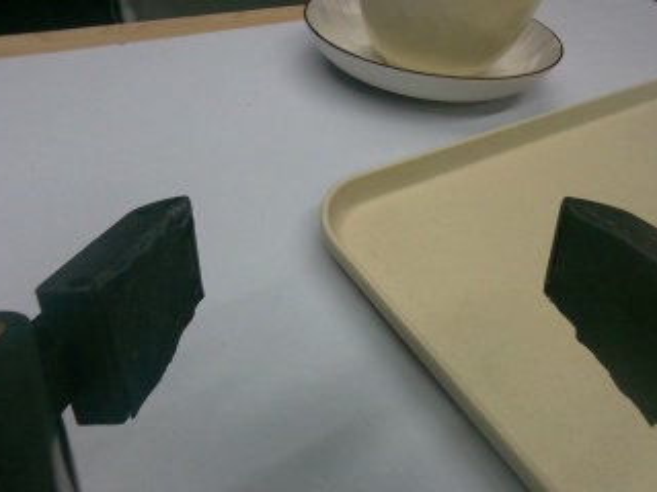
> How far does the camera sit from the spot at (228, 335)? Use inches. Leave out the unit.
6.1
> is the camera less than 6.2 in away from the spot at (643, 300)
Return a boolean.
True
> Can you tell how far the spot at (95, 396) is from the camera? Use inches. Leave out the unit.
2.8
